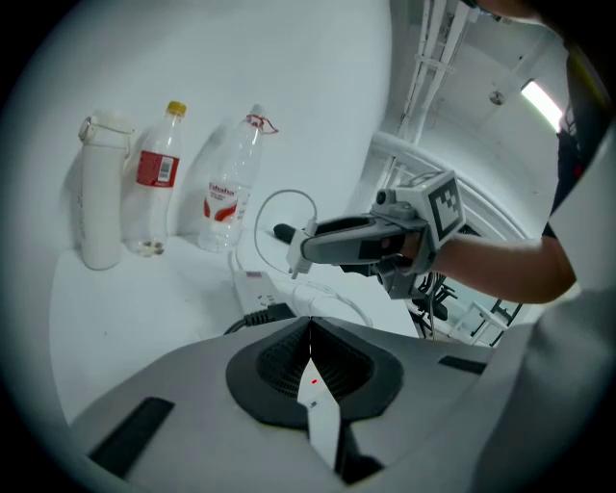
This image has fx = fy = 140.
- Where along the depth axis is the black plug at (267,314), counting from the camera? No need to be exact.
- 163 mm
- Which would the camera see as farther away: the spot at (333,154) or the spot at (418,165)?
- the spot at (418,165)
- does the camera sit more than 80 mm from the white power strip at (246,283)
- yes
- The spot at (314,168) vs the spot at (411,295): is the first one nearer the camera?
- no
- Which has the larger depth value, the charger at (296,257) or the spot at (241,118)?
- the spot at (241,118)
- Estimate the real-world distance between the black plug at (267,314) and the white power strip at (246,283). No need to be exact.
- 68 mm
